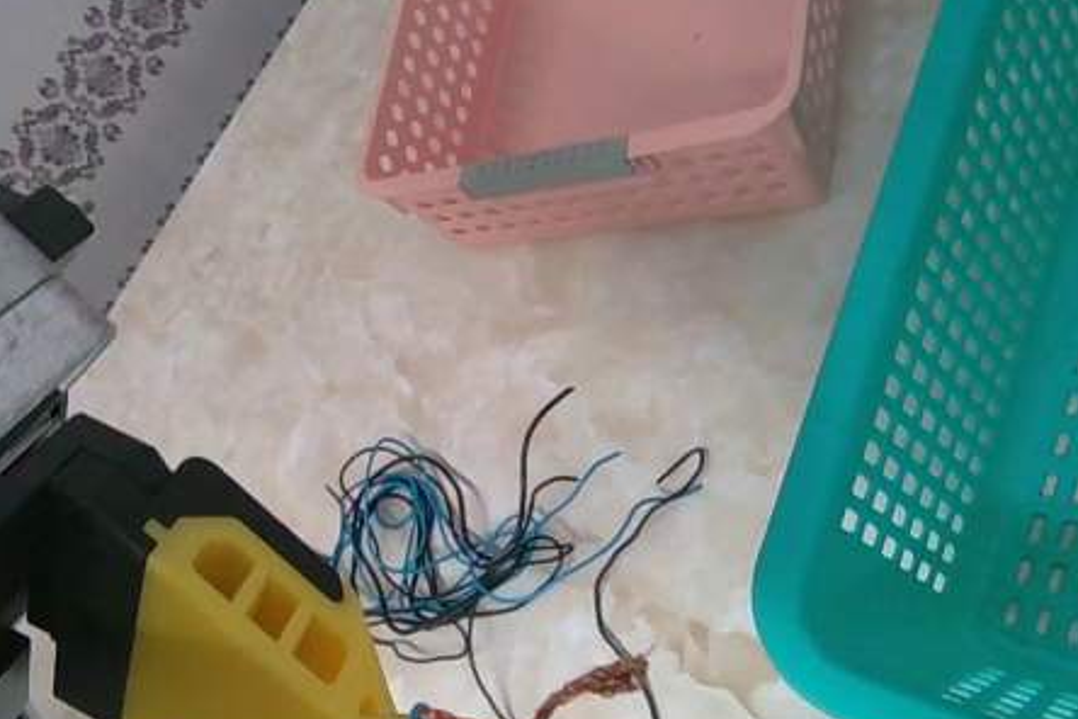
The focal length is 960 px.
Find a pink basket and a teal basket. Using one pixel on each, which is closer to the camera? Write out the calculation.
Pink basket: at (615, 52), depth ≈ 50.2 cm
Teal basket: at (977, 591), depth ≈ 32.2 cm
Depths: 32.2 < 50.2
Closer to the camera: teal basket
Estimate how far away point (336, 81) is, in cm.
64.5
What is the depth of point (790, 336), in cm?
39.7
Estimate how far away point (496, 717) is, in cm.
41.4
